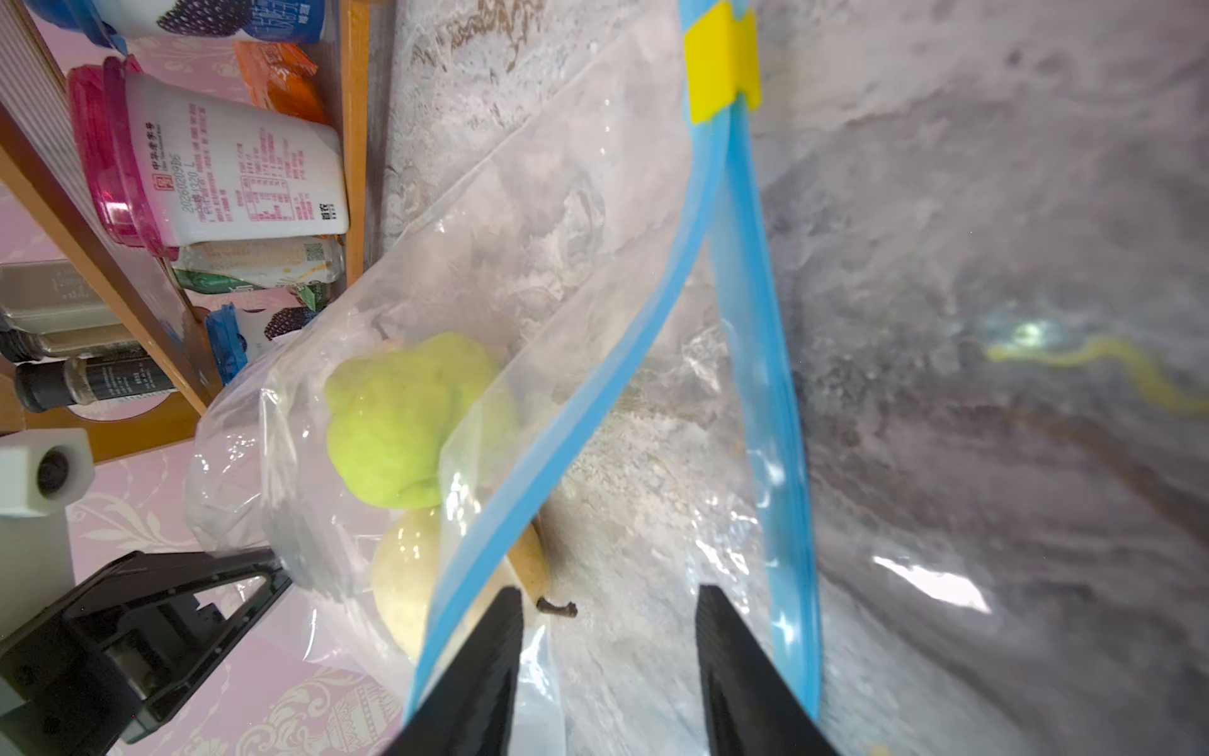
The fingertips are 37 millimeters off the table.
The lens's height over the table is 80 millimeters.
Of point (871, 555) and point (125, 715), point (125, 715) is higher.
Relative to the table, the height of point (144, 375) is 186 millimeters.
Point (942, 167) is 0 millimeters above the table.
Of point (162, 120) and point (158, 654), point (162, 120) is lower.
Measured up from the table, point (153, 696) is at 161 millimeters.
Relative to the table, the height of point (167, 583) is 148 millimeters.
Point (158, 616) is 156 millimeters above the table.
